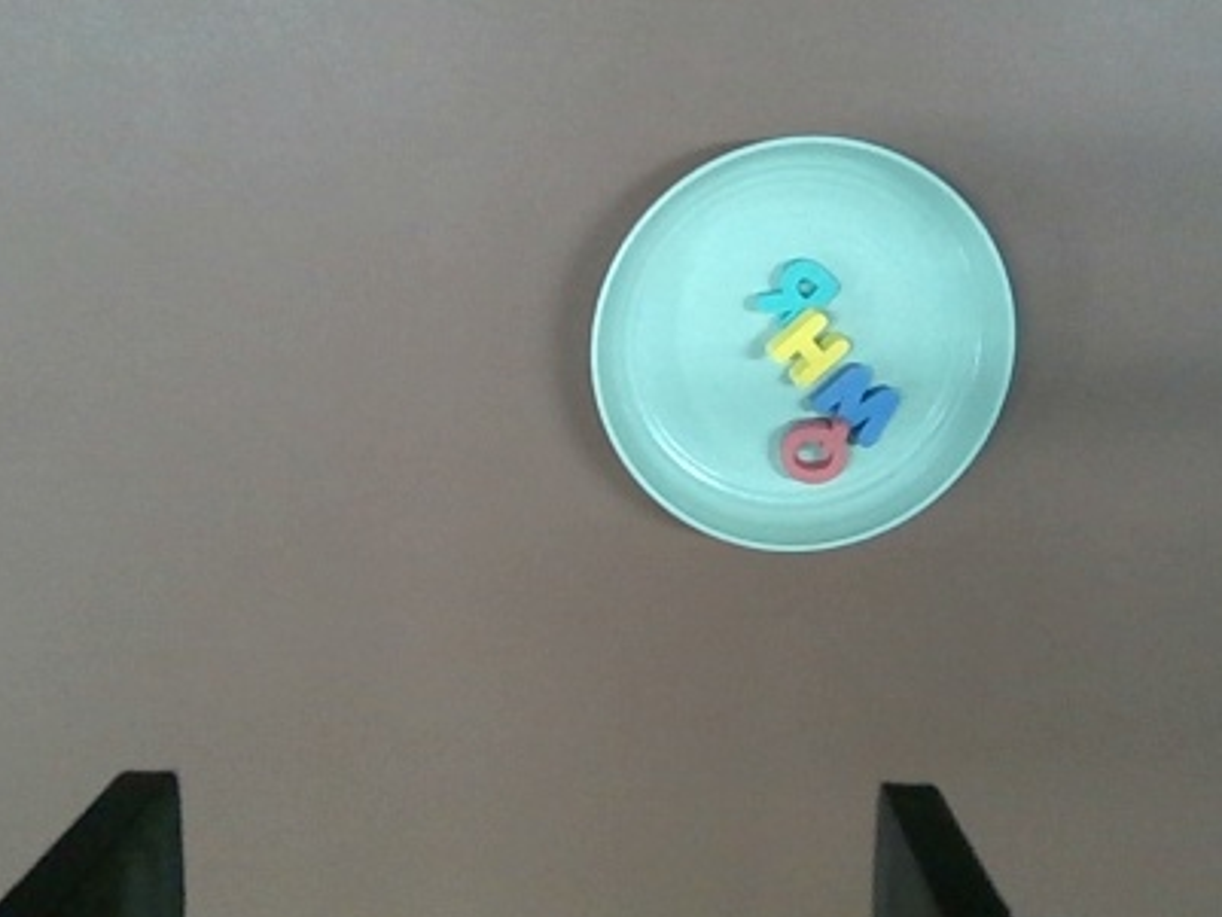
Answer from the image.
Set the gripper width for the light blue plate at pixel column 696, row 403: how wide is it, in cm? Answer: 19.9 centimetres
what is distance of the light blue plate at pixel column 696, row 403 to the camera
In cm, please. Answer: 58.2 centimetres
